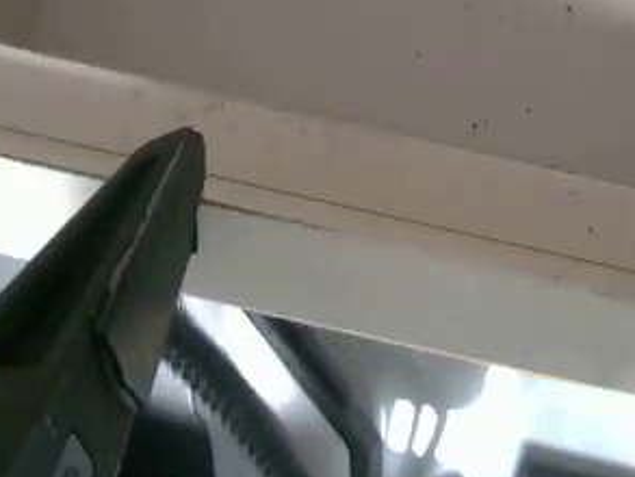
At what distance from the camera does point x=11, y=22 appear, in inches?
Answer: 11.3
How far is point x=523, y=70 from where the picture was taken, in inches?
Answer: 10.8
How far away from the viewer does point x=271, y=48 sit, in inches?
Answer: 11.4
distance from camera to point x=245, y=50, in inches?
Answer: 11.5
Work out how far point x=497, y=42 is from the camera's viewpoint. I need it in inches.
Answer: 10.8
